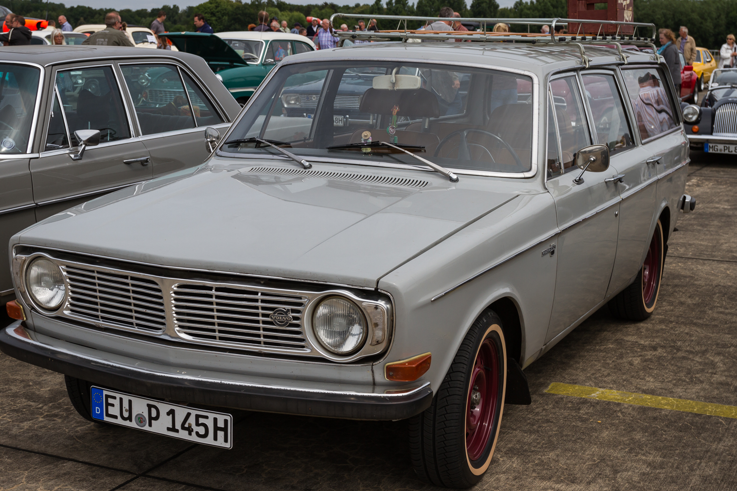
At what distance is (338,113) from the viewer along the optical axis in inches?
166

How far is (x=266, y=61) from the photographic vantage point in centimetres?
1528

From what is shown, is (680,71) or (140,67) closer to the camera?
(140,67)

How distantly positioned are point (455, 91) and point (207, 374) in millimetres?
1990

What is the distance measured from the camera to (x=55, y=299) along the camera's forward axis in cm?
317

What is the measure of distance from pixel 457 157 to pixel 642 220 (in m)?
1.77

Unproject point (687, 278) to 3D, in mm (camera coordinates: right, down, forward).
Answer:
(2654, 277, 6561)

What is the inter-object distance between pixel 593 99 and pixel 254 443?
2.71 m

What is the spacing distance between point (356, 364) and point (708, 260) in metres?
5.41

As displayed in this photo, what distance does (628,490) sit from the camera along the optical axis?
3.28 metres

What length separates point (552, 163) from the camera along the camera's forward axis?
3837mm

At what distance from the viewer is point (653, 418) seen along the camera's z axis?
13.0 feet

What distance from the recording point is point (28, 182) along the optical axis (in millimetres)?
4836

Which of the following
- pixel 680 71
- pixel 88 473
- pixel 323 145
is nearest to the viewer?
pixel 88 473

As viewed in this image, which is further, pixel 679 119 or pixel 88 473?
pixel 679 119

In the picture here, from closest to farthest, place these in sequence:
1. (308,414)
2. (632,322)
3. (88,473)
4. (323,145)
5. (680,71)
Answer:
1. (308,414)
2. (88,473)
3. (323,145)
4. (632,322)
5. (680,71)

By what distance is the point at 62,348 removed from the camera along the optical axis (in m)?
3.15

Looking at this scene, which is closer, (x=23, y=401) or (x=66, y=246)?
(x=66, y=246)

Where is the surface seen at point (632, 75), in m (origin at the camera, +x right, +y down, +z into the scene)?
(1.80, -1.16, 5.34)

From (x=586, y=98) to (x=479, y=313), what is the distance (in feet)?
6.35

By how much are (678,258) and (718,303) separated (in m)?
1.37

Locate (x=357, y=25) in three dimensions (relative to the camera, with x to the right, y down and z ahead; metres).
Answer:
(-0.49, -9.40, 33.34)

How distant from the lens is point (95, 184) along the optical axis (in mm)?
5265
